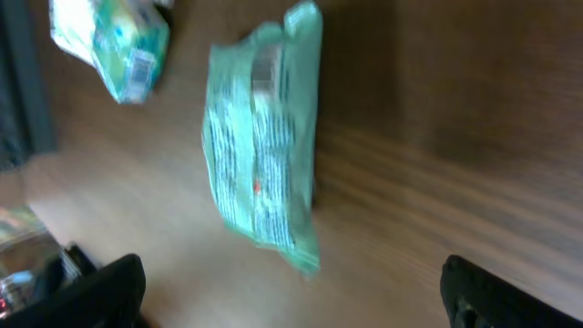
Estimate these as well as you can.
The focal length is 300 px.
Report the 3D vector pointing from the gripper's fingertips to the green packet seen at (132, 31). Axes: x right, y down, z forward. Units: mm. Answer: (-106, -124, 104)
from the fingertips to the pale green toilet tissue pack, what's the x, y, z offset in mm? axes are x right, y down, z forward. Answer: (-12, -69, 38)
